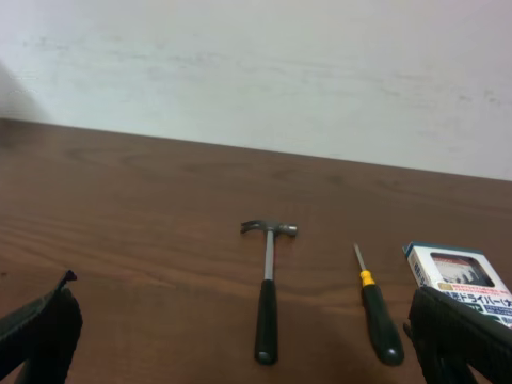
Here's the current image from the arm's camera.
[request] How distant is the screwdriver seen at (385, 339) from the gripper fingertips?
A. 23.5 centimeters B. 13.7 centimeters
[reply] A.
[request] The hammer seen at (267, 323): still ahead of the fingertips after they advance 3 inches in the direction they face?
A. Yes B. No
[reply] A.
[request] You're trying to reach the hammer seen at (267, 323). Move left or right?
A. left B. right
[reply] B.
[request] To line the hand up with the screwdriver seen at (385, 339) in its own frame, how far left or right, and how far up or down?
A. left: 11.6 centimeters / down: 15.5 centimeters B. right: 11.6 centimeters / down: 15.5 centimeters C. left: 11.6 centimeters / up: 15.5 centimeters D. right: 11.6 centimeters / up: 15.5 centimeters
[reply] B.
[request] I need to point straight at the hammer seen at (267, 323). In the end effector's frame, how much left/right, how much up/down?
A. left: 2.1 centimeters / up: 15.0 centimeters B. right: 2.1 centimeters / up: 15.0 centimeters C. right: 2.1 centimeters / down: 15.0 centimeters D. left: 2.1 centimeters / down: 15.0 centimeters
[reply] C.
